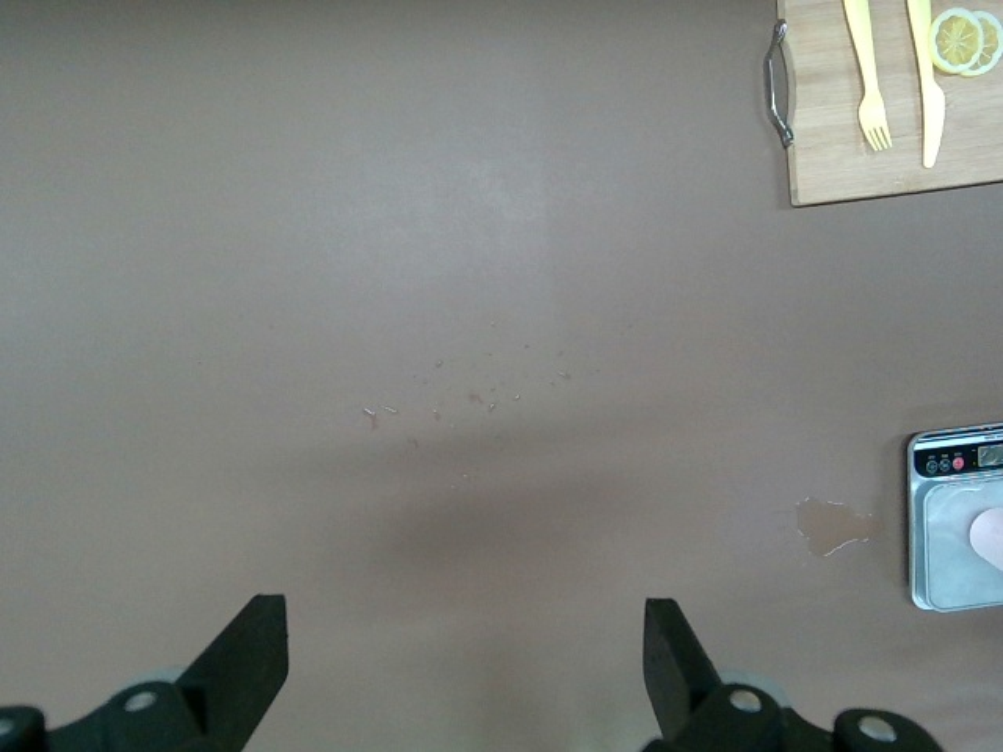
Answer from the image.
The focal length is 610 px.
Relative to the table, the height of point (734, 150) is 0.0 centimeters.
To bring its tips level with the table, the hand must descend 46.9 centimeters.
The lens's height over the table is 62.3 centimeters.
